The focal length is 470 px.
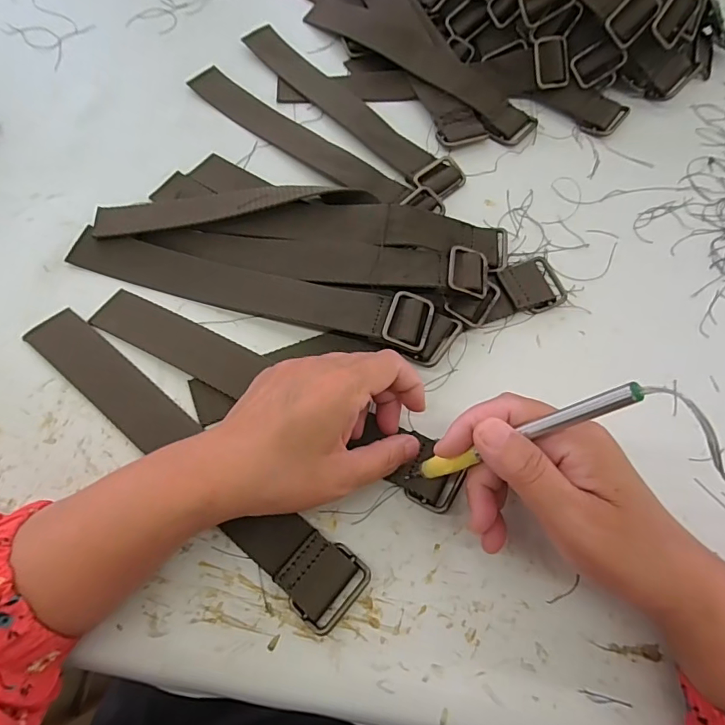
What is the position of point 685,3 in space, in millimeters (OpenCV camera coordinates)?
(264, -293, 381)

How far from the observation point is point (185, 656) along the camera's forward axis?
0.815 feet

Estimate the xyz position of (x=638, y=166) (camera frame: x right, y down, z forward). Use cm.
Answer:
(23.8, -16.9, 40.3)

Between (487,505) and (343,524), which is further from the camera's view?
(343,524)

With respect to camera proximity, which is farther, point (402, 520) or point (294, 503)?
point (402, 520)

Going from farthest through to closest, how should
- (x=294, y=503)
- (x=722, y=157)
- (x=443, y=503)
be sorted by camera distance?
(x=722, y=157)
(x=443, y=503)
(x=294, y=503)

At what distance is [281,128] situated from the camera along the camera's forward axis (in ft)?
1.38

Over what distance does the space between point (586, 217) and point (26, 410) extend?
430 mm

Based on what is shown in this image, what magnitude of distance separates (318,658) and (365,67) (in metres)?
0.49

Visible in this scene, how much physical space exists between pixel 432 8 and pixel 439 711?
0.56 meters

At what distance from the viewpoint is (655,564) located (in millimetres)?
203

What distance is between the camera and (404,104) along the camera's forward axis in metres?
0.43

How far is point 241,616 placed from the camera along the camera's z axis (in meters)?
0.26

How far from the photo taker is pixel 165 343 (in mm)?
327

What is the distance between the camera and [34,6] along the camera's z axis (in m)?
0.49

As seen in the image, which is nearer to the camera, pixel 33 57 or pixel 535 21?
pixel 535 21

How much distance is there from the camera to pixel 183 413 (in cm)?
30.6

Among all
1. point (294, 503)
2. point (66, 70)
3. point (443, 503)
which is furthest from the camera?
point (66, 70)

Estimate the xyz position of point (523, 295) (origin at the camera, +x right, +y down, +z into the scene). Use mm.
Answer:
(117, -49, 341)

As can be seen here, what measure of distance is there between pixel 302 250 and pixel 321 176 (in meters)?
0.08

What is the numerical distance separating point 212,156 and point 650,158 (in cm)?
38.0

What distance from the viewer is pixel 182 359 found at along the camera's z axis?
0.32m

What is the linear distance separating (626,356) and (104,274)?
38.8 cm
